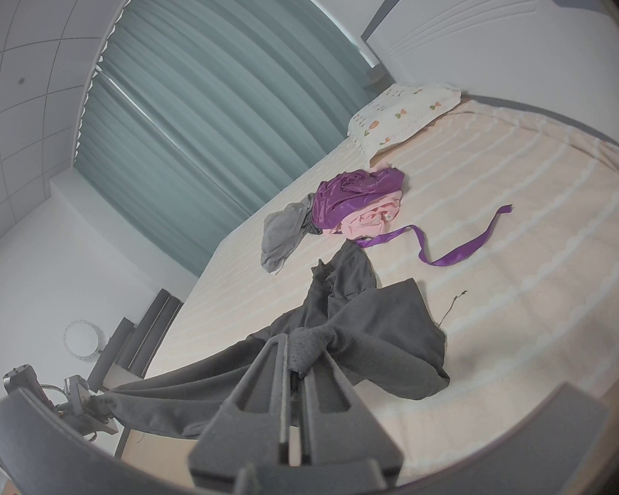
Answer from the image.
Pick the farther one: the point at 208,282 or the point at 213,197. Answer in a sentence.
Of the point at 208,282 and the point at 213,197, the one with the larger depth is the point at 213,197.
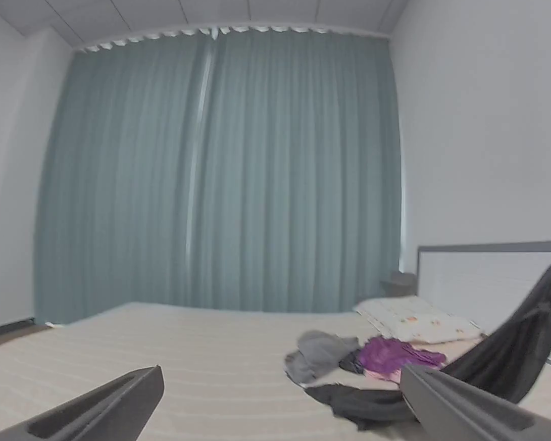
Pick the farther one: the point at 192,342 or the point at 131,159. Answer in a sentence.
Of the point at 192,342 and the point at 131,159, the one with the larger depth is the point at 131,159.
